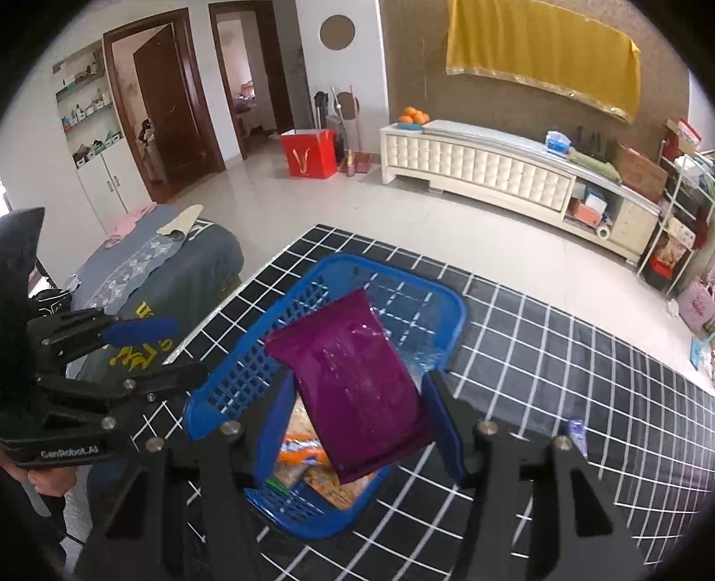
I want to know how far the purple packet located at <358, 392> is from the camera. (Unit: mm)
110
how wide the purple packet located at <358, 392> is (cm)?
4.6
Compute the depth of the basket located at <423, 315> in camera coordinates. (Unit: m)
0.307
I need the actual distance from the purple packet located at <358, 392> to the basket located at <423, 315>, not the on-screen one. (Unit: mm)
212
